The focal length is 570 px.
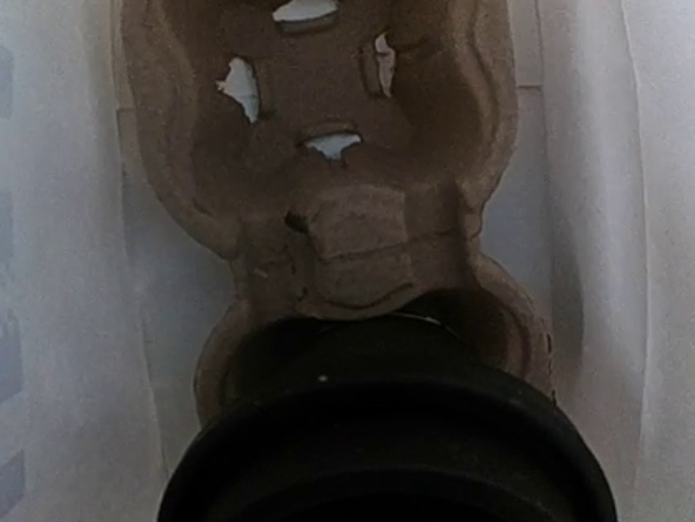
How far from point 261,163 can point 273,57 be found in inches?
1.16

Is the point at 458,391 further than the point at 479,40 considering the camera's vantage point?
No

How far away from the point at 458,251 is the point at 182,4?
88 mm

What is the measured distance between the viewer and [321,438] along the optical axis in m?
0.080

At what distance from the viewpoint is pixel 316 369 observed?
8.6 centimetres

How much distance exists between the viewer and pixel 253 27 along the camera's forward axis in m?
0.141

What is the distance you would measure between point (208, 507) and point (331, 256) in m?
0.063

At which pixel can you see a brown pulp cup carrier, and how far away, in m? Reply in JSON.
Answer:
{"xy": [316, 82], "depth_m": 0.143}

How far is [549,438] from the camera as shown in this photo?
8.3 cm

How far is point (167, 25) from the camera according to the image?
4.57 inches

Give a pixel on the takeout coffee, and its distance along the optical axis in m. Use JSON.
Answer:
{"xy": [389, 499], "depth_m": 0.073}

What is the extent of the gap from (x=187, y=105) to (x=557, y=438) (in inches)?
4.05

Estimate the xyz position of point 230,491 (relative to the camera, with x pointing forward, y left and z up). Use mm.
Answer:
(78, 18, -34)

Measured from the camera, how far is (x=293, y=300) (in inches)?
5.23

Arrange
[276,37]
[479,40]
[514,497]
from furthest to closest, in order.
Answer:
[276,37] > [479,40] > [514,497]

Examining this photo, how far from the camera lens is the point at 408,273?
0.429ft

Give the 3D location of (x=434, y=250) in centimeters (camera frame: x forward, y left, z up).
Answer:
(13.2, -2.0, 0.3)

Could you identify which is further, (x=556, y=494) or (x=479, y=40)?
(x=479, y=40)

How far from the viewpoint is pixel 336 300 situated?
0.130 metres
